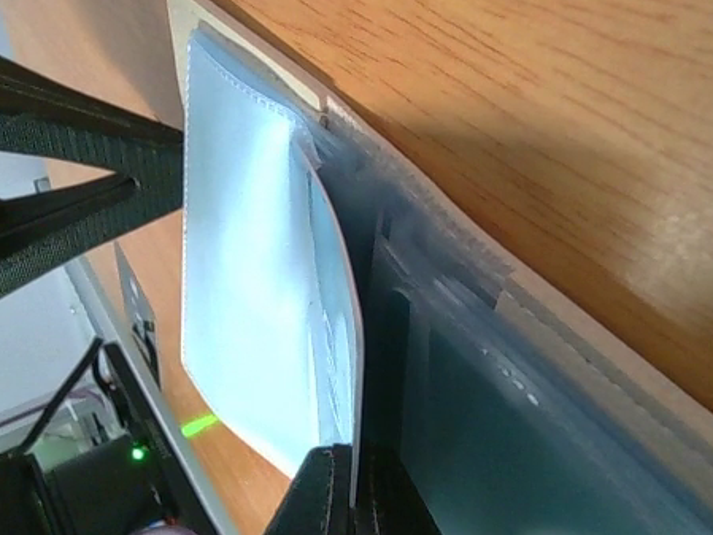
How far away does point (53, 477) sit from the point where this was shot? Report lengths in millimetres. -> 378 mm
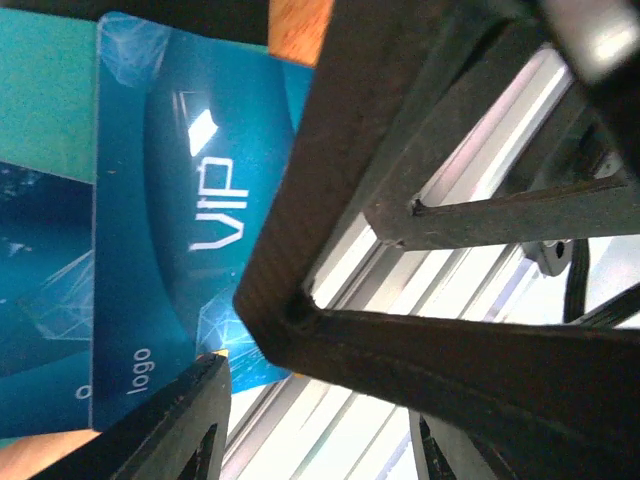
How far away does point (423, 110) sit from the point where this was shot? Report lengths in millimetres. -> 37 mm
